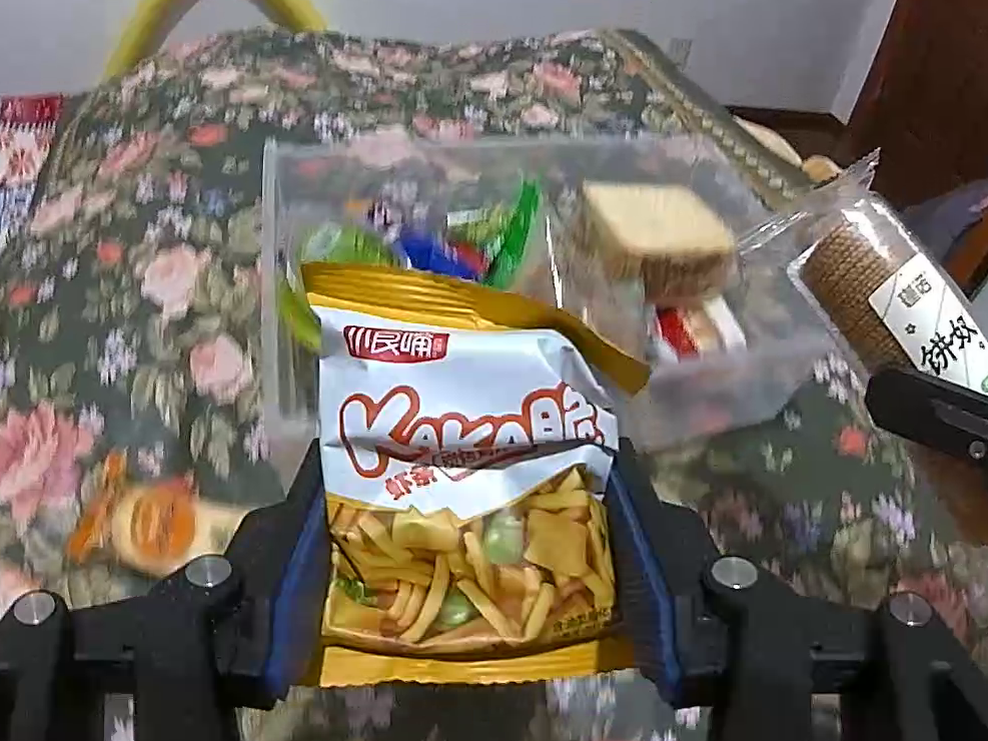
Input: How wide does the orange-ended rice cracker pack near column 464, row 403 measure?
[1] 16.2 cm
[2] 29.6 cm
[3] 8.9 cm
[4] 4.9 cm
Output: [4]
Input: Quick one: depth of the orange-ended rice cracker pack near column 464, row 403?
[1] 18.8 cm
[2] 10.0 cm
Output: [2]
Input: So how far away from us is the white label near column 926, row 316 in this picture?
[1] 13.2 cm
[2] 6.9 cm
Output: [1]
